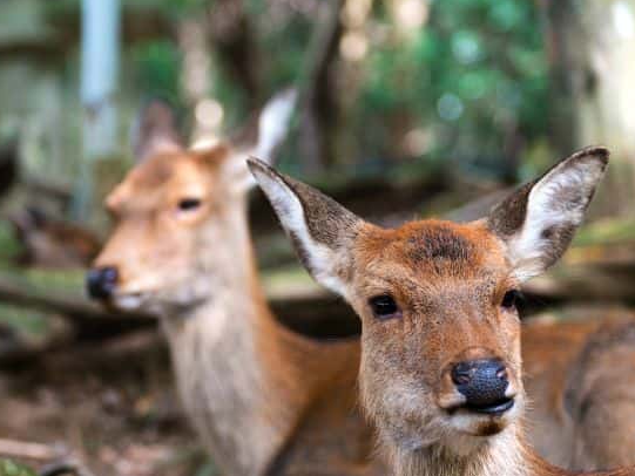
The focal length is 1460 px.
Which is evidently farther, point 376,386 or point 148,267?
point 148,267

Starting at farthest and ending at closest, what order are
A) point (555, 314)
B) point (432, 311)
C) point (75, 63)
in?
1. point (75, 63)
2. point (555, 314)
3. point (432, 311)

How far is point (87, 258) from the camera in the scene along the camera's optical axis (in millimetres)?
9369

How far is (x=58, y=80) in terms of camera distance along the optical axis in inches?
715

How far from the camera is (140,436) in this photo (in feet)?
29.7

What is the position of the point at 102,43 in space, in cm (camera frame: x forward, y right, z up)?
(1262, -186, 168)

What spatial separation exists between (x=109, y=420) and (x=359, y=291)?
5239 millimetres

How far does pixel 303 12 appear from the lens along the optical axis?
66.7ft

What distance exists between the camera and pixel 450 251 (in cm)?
404

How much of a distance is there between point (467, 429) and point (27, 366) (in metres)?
6.13

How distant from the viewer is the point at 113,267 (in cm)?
688

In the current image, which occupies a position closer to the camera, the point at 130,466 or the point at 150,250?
the point at 150,250

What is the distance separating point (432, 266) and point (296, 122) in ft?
36.6

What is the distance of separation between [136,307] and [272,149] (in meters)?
1.30

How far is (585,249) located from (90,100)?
520 cm

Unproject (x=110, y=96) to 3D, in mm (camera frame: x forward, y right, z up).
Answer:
(11948, -1695, 1160)

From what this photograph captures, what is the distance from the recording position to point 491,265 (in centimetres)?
404

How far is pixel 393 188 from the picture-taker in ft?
35.8

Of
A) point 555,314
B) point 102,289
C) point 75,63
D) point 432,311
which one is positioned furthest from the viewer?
point 75,63

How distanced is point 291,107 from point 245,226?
756 mm

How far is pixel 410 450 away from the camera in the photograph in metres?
3.99

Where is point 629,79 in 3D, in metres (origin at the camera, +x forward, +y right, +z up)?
(8.77, 1.83, 0.93)

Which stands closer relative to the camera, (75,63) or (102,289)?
(102,289)
